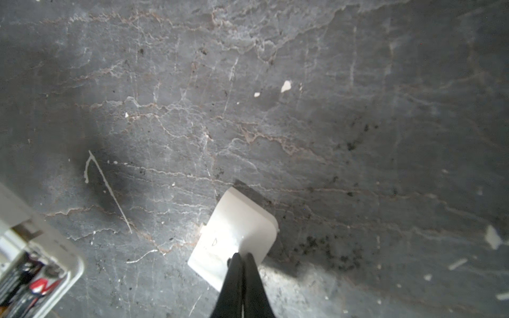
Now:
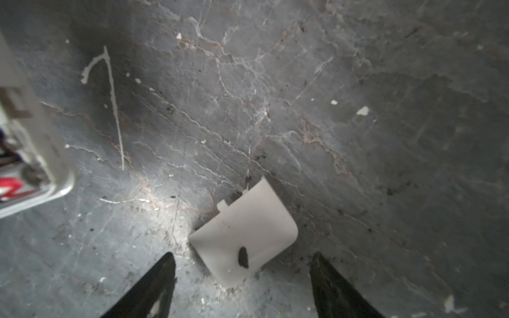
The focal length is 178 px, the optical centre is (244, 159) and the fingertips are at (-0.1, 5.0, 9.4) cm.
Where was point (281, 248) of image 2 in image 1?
[268, 247]
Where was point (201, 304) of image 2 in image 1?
out of view
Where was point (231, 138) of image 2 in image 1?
[191, 170]
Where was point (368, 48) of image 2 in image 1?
[263, 30]
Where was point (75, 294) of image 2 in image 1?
out of view
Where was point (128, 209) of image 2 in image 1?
[146, 262]
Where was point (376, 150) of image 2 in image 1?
[316, 114]
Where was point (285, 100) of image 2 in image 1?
[217, 116]
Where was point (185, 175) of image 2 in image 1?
[172, 217]
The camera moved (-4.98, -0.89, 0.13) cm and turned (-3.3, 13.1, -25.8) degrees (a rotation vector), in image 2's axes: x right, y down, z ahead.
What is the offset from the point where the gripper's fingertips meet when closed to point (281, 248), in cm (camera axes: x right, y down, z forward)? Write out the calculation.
Match in image 1: (268, 247)
Lens distortion: small
Corrected for the turn = (268, 247) rotated by (3.3, -13.1, 25.8) degrees = (190, 229)
Parallax in x = 190 − 281 = -91 px
Pixels from centre = 190 − 244 = -54 px
Depth = (focal length × move right − pixels from centre × move ahead) ÷ parallax = (178 × (-4.98) − (-54) × 0.13) ÷ (-91) = (-886.44 − (-7.02)) ÷ (-91) = -879.42 ÷ (-91) = 9.7 cm
Right of the camera ≈ 2.1 cm
Down from the camera ≈ 4.5 cm
Offset = (right, down, depth) − fingertips = (2.1, 4.5, 9.7) − (-0.1, 5.0, 9.4) = (2.2, -0.5, 0.3) cm
Between the fingers? maybe
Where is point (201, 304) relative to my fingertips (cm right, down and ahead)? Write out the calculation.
Match in image 1: out of view, so can't triangulate
Estimated depth ≈ 11.0 cm
Right of the camera ≈ -2.6 cm
Down from the camera ≈ 8.4 cm
Offset = (right, down, depth) − fingertips = (-2.6, 8.4, 11.0) − (-0.1, 5.0, 9.4) = (-2.5, 3.4, 1.6) cm
Between the fingers? no
